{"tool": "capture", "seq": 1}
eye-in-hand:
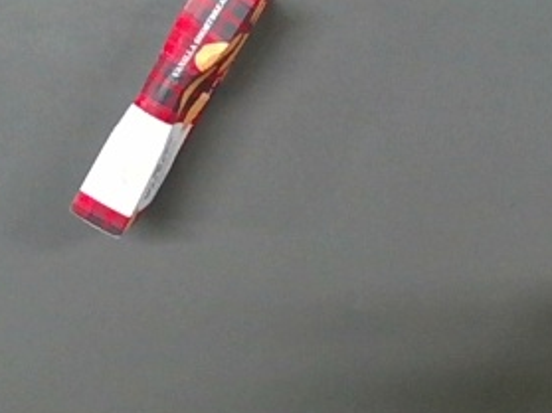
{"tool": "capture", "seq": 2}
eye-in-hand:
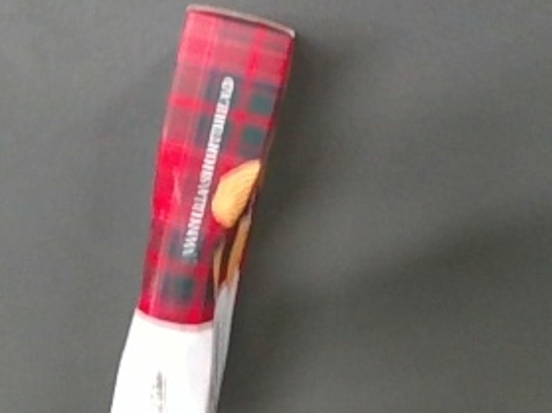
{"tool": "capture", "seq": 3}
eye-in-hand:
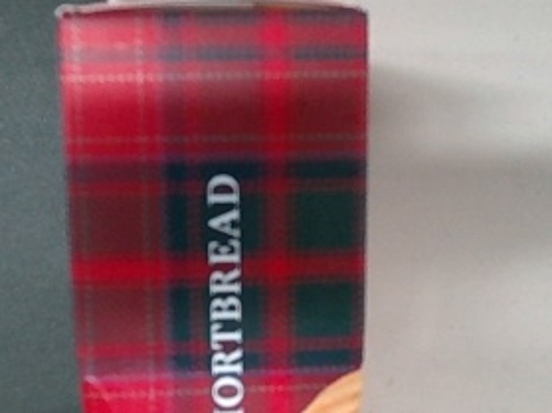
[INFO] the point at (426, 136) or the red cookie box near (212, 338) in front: The red cookie box near (212, 338).
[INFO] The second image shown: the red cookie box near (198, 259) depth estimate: 0.298 m.
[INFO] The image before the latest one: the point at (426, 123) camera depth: 0.392 m.
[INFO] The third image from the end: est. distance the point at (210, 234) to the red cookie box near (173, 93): 0.160 m.
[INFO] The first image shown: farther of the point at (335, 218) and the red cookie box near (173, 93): The point at (335, 218).
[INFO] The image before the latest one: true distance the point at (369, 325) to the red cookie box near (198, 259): 0.147 m.
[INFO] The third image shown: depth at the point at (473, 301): 0.214 m.
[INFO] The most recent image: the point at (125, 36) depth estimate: 0.096 m.
